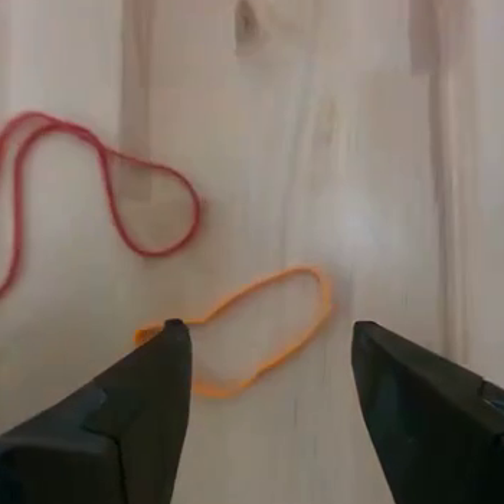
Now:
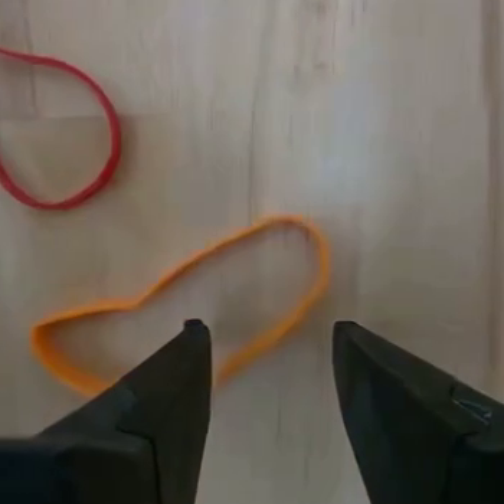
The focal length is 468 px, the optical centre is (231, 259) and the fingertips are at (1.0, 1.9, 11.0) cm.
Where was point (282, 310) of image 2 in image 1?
[298, 330]
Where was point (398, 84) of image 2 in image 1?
[377, 186]
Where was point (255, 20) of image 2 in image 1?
[287, 146]
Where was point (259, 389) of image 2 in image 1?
[280, 387]
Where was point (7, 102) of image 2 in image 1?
[131, 190]
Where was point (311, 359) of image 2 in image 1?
[318, 369]
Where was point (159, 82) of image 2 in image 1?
[226, 181]
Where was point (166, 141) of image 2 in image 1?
[228, 218]
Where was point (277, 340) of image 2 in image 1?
[293, 352]
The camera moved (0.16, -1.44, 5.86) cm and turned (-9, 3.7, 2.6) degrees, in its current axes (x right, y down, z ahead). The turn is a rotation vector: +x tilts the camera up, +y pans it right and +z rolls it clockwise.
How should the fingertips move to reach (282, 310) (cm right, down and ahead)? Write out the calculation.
In image 1: (298, 330)
Lens distortion: small
With the camera's turn undone = (298, 330) rotated by (9, -3.7, -2.6) degrees = (268, 253)
Parallax in y = 253 - 310 = -57 px
Pixels from centre = 253 - 259 = -6 px
Depth = (focal length * move down - pixels from centre * move ahead) / parallax = (468 * (-1.44) - (-6) * 5.86) / (-57) = (-673.92 - (-35.16)) / (-57) = -638.76 / (-57) = 11.2 cm
Right of the camera = (x - centre x) * depth / focal length = (282 - 231) * 11.2 / 468 = 1.2 cm
Down from the camera = (y - centre y) * depth / focal length = (310 - 259) * 11.2 / 468 = 1.2 cm
From the fingertips = (right, down, depth) - fingertips = (1.2, 1.2, 11.2) - (1.0, 1.9, 11.0) = (0.2, -0.7, 0.2) cm
Between the fingers? yes
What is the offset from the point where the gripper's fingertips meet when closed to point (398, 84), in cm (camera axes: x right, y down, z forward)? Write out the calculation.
In image 1: (377, 186)
Lens distortion: small
With the camera's turn undone = (377, 186) rotated by (9, -3.7, -2.6) degrees = (344, 104)
Parallax in x = 344 - 398 = -54 px
Pixels from centre = 344 - 231 = 113 px
Depth = (focal length * move right - pixels from centre * move ahead) / parallax = (468 * 0.16 - 113 * 5.86) / (-54) = (74.88 - 662.18) / (-54) = -587.3 / (-54) = 10.9 cm
Right of the camera = (x - centre x) * depth / focal length = (398 - 231) * 10.9 / 468 = 3.9 cm
Down from the camera = (y - centre y) * depth / focal length = (84 - 259) * 10.9 / 468 = -4.1 cm
From the fingertips = (right, down, depth) - fingertips = (3.9, -4.1, 10.9) - (1.0, 1.9, 11.0) = (2.9, -6.0, -0.1) cm
Between the fingers? no
